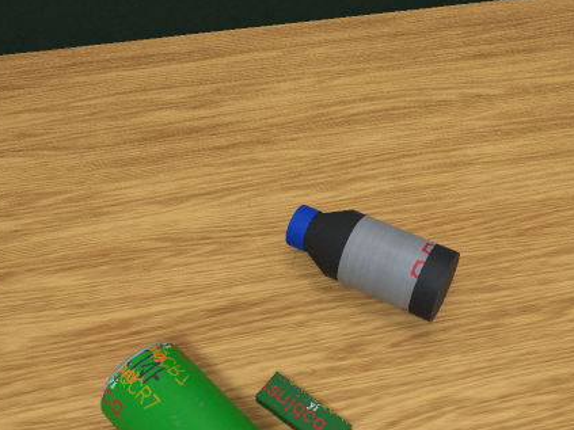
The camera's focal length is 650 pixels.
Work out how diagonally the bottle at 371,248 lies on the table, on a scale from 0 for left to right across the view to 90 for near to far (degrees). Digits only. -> 31
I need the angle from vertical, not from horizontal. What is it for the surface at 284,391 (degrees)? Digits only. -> 90
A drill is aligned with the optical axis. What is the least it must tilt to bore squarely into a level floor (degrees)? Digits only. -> 40
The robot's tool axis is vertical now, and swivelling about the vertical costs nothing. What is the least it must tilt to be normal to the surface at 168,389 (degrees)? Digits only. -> 7
